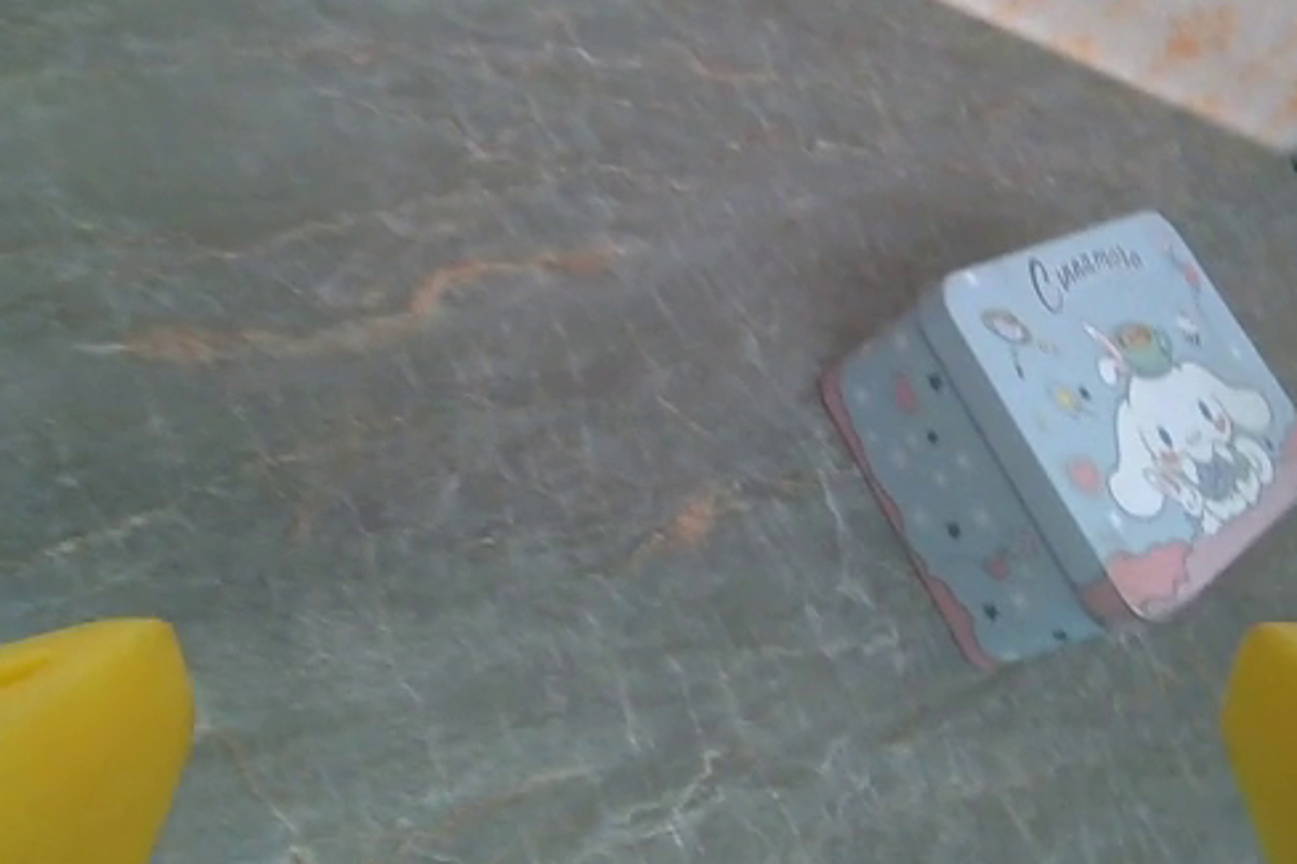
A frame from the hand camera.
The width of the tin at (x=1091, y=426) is 12.8cm.
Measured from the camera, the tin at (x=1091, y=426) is 35.5cm away.
